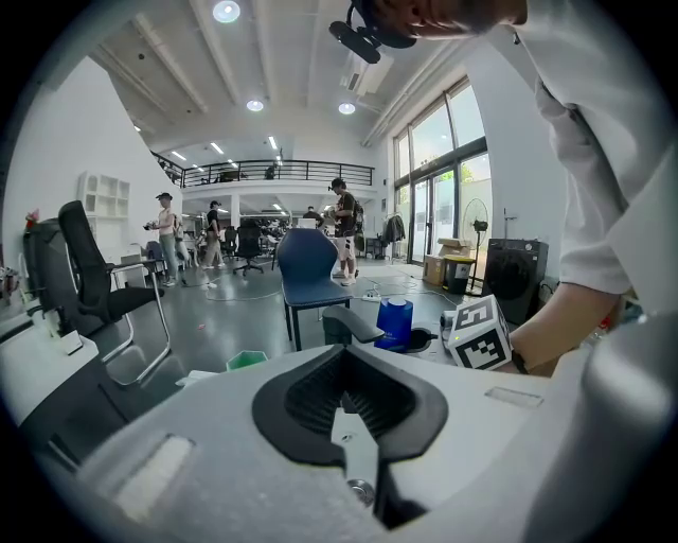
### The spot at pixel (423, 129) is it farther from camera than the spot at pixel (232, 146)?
No

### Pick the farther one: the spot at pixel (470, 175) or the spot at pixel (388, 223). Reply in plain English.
It's the spot at pixel (388, 223).

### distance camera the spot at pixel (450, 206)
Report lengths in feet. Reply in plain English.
The camera is 9.8 feet from the spot at pixel (450, 206).

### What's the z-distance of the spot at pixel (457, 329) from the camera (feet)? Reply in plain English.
Roughly 0.6 feet from the viewpoint.

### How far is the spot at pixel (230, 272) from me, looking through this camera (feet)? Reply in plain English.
Approximately 9.9 feet.

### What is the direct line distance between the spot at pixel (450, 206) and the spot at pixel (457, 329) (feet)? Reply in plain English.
Estimated: 12.7 feet.

